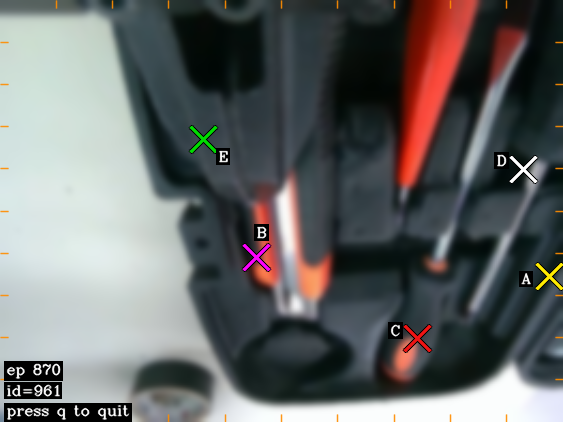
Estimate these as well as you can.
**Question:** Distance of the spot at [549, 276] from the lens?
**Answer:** The spot at [549, 276] is at a depth of 13.6 cm.

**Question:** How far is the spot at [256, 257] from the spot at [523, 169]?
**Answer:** The distance of the spot at [256, 257] from the spot at [523, 169] is about 9.8 cm.

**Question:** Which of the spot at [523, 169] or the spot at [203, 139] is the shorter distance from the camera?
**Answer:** Comparing the spot at [523, 169] with the spot at [203, 139], the nearer to the camera is the spot at [203, 139].

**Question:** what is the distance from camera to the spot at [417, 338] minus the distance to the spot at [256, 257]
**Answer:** Along the optical axis, the spot at [417, 338] is offset behind the spot at [256, 257] by 3.2 cm.

